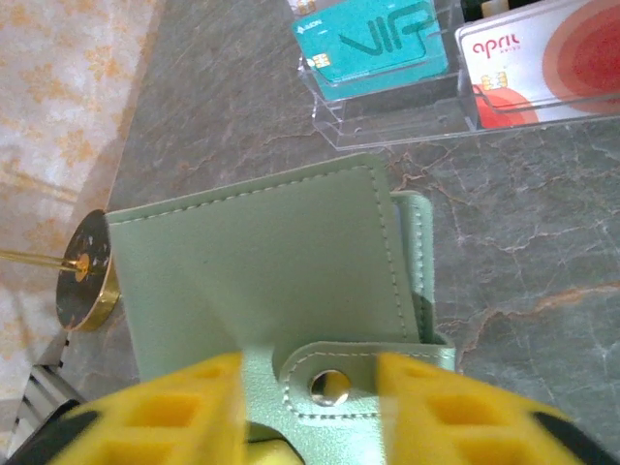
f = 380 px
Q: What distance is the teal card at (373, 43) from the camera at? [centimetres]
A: about 22 cm
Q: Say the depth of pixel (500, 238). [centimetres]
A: about 20 cm
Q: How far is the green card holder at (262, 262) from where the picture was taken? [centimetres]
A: about 9 cm
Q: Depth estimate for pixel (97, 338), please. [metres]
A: about 0.44 m
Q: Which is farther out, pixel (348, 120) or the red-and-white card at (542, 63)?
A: pixel (348, 120)
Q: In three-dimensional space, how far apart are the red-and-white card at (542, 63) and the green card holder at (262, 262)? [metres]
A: about 0.17 m
